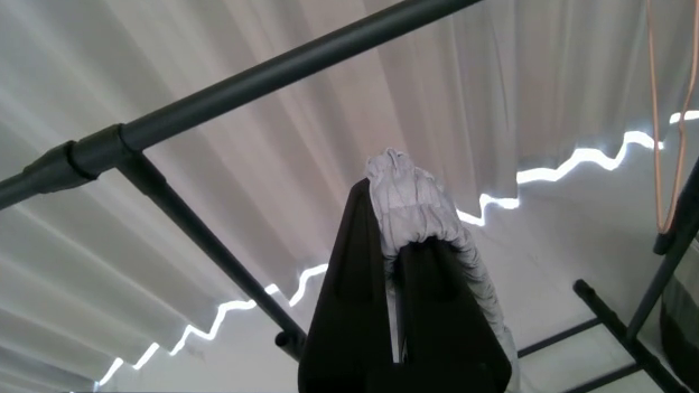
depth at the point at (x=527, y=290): 122.8cm
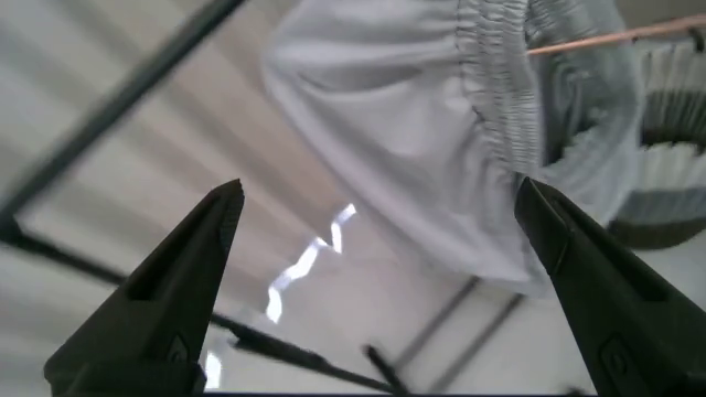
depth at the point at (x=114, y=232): 106.1cm
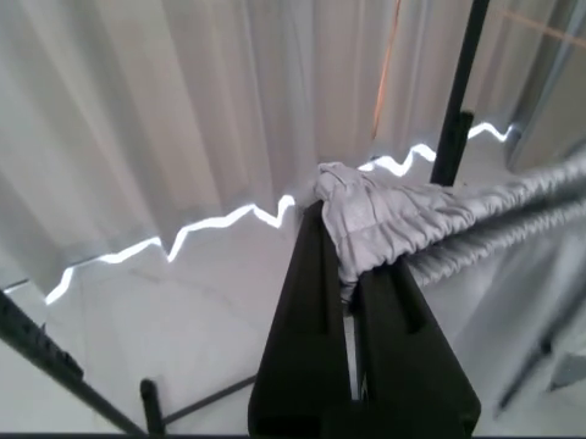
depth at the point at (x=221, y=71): 113.2cm
